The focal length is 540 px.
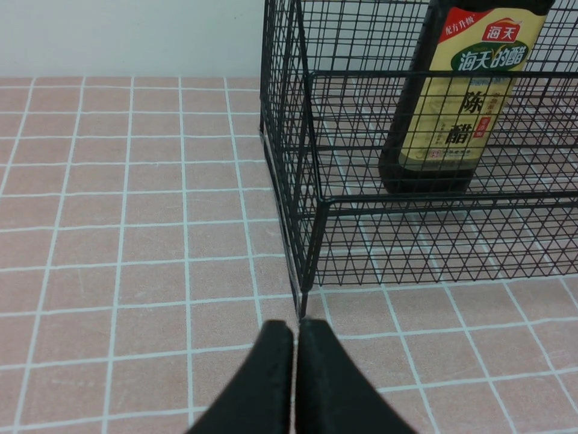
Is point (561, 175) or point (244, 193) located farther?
point (561, 175)

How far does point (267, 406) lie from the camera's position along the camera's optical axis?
7.9 centimetres

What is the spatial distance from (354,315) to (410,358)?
0.154 ft

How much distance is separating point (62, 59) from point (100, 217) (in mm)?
219

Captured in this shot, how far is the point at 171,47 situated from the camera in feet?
1.85

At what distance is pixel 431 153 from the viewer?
0.38 metres

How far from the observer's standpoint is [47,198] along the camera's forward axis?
43.7 cm

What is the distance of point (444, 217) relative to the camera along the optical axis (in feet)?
1.52

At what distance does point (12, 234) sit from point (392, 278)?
286mm

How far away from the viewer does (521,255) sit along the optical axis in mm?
439

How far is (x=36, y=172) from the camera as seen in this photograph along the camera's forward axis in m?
0.46

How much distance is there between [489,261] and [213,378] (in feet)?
0.78

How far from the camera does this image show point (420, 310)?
0.39m

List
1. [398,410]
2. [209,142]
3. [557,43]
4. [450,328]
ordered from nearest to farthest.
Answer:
[398,410] < [450,328] < [209,142] < [557,43]

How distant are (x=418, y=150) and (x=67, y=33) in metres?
0.37

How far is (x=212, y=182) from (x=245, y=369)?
0.39 meters

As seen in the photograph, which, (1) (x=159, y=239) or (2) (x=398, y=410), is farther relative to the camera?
(1) (x=159, y=239)

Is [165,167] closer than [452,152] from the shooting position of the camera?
No

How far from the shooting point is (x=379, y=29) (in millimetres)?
577

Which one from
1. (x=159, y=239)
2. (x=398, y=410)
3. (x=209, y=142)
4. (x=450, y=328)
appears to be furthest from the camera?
(x=209, y=142)

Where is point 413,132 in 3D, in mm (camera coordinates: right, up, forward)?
(83, 57, 365)

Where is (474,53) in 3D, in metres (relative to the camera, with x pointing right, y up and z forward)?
(0.111, 0.098, 0.329)

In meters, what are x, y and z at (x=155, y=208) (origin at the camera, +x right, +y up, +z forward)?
(-0.108, 0.007, 0.441)
